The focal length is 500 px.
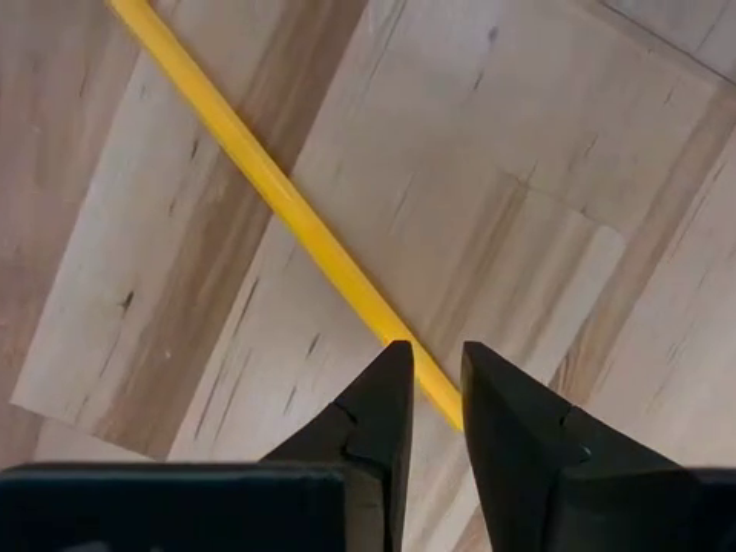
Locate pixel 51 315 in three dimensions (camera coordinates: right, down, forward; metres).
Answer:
(-0.084, 0.010, 0.136)

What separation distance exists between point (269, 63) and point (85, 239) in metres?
0.065

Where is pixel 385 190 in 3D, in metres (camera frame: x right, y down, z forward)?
(0.005, -0.022, 0.128)

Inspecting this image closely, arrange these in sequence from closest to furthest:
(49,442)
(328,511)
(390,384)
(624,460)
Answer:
(328,511) → (624,460) → (390,384) → (49,442)

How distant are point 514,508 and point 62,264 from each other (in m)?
0.124

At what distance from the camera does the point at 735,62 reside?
12.0 cm

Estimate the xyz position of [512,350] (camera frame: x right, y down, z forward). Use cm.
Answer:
(4.0, 2.1, 13.6)

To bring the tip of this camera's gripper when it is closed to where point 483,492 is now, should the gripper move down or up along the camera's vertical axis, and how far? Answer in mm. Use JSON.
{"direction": "down", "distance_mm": 19}

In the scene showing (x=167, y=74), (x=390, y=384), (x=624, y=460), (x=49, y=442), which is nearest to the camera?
(x=624, y=460)

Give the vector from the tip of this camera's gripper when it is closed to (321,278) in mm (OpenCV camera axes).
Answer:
(-29, -19, 25)

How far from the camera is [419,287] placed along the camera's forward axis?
0.438 ft

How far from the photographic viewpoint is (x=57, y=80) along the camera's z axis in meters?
0.125

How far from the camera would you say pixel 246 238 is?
132mm

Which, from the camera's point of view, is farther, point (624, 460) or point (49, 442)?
point (49, 442)

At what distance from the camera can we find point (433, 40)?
0.121 metres

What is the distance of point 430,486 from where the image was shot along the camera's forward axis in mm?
145

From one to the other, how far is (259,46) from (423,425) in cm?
10.8

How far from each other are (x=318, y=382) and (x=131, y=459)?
58 mm

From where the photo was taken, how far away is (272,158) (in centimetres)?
12.7

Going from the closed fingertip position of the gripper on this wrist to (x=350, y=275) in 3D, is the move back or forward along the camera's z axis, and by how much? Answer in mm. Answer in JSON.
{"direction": "forward", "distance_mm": 21}

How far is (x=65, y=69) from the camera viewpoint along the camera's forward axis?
124 mm

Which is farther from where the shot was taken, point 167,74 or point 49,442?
point 49,442

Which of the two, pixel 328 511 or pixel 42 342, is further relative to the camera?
pixel 42 342

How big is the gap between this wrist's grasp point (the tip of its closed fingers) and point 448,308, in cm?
2.9

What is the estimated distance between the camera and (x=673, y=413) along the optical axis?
139mm

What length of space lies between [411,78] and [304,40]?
0.090 feet
